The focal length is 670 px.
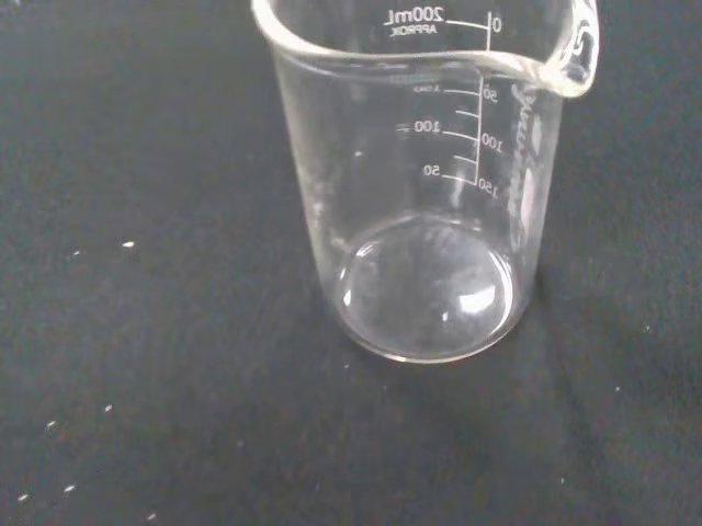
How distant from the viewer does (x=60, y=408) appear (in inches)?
7.69

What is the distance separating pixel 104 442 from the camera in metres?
0.187

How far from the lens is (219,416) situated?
7.44 inches

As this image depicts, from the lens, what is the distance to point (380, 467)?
0.175 meters

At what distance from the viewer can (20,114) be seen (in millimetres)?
298

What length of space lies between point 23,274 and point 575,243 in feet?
0.612

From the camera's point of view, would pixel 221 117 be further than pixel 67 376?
Yes

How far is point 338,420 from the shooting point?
0.185m

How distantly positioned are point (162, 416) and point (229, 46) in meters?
0.198

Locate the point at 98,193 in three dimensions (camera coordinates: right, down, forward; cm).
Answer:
(-9.8, -2.7, 25.8)

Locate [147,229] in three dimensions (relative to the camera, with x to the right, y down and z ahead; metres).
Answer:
(-0.075, -0.012, 0.243)

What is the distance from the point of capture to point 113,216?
0.249 metres

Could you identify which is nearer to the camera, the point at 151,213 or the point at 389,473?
the point at 389,473

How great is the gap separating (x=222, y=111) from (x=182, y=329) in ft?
0.379

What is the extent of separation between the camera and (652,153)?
24.7 centimetres

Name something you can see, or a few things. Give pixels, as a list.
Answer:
- beaker [422,186]

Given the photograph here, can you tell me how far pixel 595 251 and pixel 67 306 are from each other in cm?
17.3

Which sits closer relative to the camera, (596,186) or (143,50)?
(596,186)
